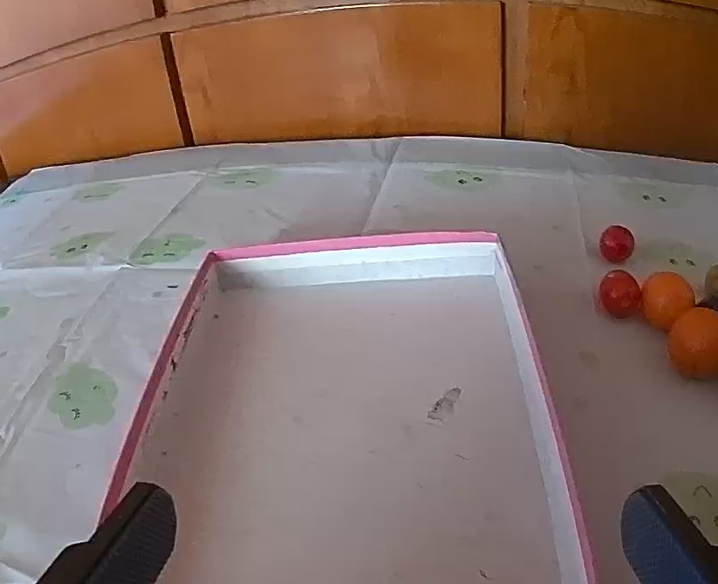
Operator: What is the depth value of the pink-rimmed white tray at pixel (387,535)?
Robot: 204 mm.
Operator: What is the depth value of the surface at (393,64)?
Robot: 518 mm.
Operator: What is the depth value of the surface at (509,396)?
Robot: 255 mm.
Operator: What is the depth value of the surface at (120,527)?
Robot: 84 mm.
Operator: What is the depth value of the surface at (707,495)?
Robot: 197 mm.
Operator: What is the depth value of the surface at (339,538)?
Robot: 205 mm.
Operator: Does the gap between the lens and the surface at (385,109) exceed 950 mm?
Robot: No.
